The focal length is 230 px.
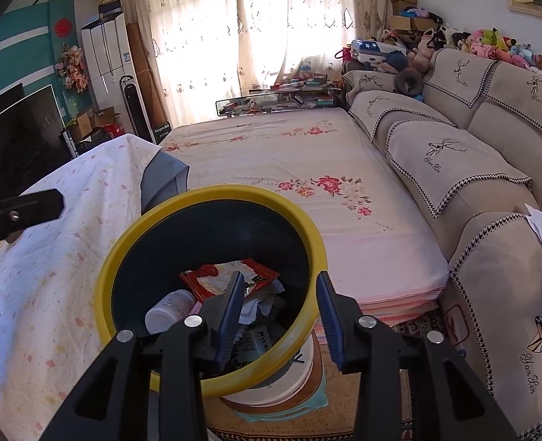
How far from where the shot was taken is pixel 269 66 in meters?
2.18

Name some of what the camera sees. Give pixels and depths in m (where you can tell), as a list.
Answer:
- patterned rug (319, 426)
- white bottle (164, 314): 0.220 m
- red snack packet (253, 270): 0.298 m

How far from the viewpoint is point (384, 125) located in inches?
43.41

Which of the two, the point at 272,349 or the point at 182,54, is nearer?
the point at 272,349

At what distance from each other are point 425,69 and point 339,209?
164.3 centimetres

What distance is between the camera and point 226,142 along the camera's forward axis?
167.1cm

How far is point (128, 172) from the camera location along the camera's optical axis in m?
0.30

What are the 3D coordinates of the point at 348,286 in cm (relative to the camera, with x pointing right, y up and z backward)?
(23.7, -20.3, -66.1)

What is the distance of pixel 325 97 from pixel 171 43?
188.4 cm

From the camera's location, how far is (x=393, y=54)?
1372 mm

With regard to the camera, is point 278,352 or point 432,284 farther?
point 432,284

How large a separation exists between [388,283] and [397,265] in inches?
3.33

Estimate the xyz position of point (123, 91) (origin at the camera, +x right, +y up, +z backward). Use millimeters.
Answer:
(-1481, 1275, -1679)

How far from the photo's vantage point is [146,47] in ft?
6.13

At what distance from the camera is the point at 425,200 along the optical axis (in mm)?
727

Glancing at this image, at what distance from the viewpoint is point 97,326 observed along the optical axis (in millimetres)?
151

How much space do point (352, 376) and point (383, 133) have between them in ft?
3.91

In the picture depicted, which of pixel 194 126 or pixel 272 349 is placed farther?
pixel 194 126
